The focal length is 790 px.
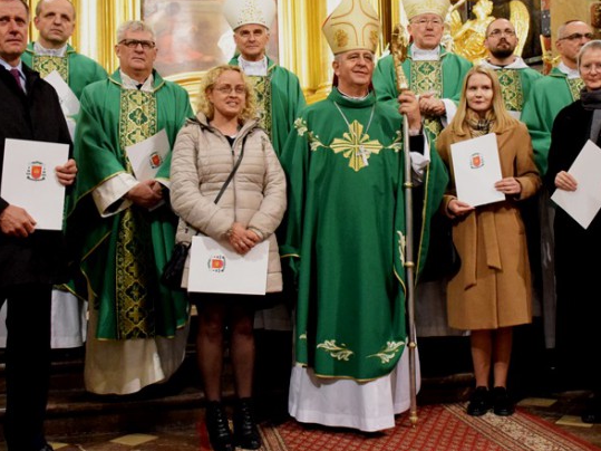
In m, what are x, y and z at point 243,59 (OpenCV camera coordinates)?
(-0.30, -0.88, 4.15)

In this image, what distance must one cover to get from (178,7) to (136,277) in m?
7.42

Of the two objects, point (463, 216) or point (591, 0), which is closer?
point (463, 216)

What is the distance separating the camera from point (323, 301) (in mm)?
3505

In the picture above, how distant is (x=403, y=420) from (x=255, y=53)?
1981mm

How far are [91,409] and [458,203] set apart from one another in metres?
1.94

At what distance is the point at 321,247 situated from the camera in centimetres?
352

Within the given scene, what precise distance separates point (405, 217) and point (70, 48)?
2220 millimetres

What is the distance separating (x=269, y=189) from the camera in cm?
335

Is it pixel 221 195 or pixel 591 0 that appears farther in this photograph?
pixel 591 0

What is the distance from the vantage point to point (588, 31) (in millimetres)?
4099

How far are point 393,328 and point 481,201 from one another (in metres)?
0.71

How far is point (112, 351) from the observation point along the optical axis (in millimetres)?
3738

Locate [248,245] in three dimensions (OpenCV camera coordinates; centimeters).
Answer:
(-21, 8, 317)

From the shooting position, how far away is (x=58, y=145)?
2.91 metres

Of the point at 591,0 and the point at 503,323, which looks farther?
the point at 591,0

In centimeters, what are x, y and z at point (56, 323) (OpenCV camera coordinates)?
(-124, 49, 411)

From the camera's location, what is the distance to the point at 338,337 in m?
3.49

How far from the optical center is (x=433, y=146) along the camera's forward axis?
149 inches

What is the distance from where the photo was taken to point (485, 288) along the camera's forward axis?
360cm

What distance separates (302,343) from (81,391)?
1.16m
